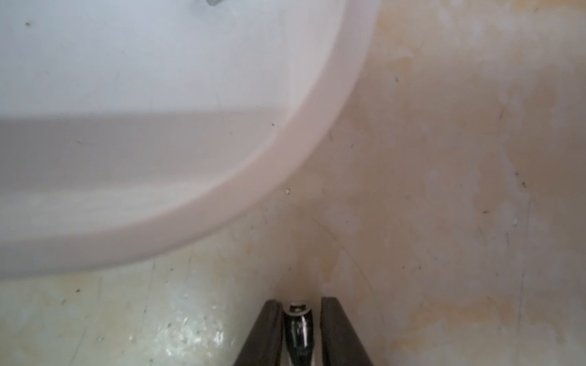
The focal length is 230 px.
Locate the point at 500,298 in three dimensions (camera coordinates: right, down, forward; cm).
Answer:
(9.6, 5.0, 10.4)

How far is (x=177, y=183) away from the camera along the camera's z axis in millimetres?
100

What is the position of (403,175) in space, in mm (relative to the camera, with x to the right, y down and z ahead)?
(51, -3, 105)

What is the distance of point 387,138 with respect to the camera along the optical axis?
0.348 ft

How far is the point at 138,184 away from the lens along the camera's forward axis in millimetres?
99

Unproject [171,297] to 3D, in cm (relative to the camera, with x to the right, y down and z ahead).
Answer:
(-5.2, 4.6, 10.0)

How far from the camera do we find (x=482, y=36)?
0.11 m

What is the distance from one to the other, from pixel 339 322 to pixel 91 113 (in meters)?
0.12

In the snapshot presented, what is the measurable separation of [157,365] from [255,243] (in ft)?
0.21

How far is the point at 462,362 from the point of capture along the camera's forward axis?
0.10 metres

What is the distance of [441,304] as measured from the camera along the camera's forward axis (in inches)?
4.06

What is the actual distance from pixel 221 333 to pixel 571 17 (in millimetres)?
218

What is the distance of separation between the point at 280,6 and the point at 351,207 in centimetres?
8.8

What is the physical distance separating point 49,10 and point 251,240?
0.12 metres

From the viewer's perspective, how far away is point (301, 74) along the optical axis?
0.337 feet

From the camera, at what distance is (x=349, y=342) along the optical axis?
7.2 centimetres

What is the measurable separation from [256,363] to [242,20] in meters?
0.12

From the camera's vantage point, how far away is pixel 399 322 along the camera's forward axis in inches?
4.02
